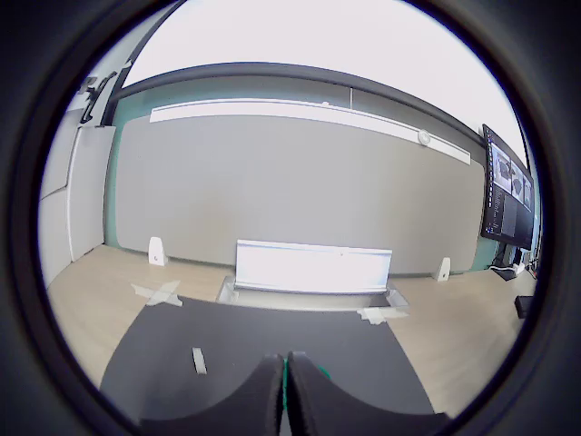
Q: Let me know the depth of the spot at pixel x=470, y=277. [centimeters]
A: 55.0 cm
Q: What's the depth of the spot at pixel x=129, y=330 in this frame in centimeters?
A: 24.4 cm
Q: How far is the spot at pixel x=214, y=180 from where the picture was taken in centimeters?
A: 46.4 cm
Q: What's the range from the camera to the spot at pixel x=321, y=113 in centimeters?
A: 44.5 cm
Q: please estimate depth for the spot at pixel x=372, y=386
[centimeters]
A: 21.8 cm
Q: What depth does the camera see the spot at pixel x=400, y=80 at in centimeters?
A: 43.6 cm
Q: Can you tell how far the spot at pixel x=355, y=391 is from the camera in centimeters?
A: 21.3 cm
